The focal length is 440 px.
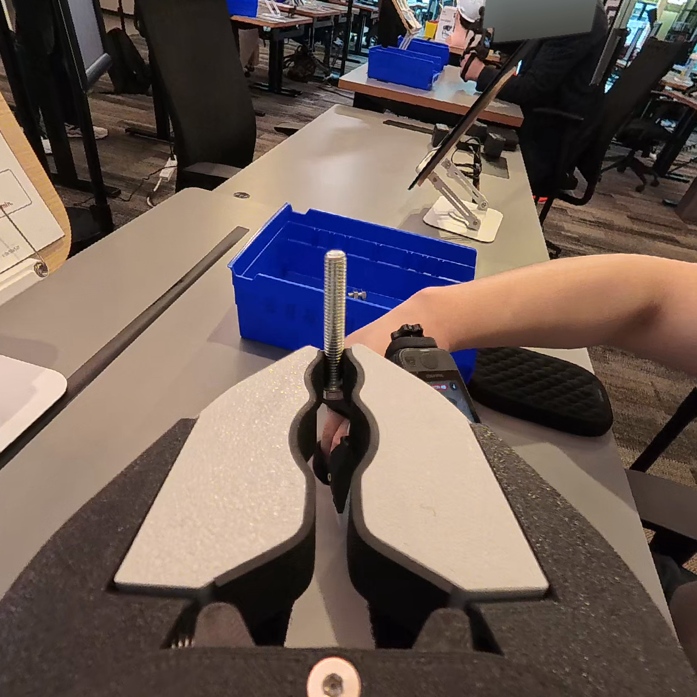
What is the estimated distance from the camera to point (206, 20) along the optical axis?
1.405 metres

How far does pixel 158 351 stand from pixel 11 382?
0.142m

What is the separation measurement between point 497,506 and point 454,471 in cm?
1.0

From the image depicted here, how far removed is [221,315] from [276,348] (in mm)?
96

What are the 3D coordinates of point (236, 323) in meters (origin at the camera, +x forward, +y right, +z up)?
(0.577, -0.147, 0.029)

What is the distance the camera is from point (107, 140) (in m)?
3.109

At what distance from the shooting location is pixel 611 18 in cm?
168.5

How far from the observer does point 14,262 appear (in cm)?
34.9

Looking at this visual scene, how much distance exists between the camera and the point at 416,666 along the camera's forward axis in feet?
0.161

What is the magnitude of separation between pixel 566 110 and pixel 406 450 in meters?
2.355

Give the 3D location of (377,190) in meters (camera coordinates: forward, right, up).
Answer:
(1.168, 0.073, 0.397)

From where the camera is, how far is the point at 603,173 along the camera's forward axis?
4445 millimetres

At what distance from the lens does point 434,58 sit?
1.966 meters

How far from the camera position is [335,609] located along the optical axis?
1.047 feet

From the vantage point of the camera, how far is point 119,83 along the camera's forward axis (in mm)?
3963

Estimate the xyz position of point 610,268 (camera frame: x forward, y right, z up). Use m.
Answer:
(0.444, 0.256, 0.075)

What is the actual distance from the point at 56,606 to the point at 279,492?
35 millimetres

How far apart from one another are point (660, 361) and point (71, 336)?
647 millimetres
